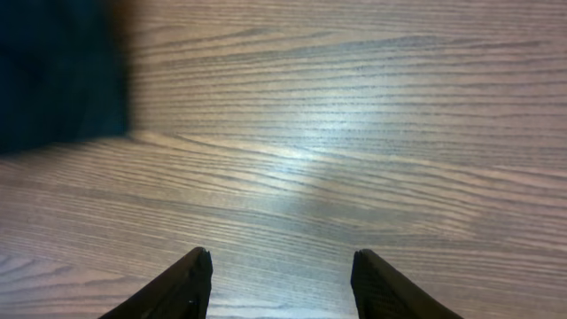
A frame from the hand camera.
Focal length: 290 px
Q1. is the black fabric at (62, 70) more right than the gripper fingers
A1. no

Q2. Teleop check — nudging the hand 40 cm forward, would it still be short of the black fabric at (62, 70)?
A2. no

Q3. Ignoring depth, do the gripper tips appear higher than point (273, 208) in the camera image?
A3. no

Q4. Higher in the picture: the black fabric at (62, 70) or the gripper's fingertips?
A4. the black fabric at (62, 70)

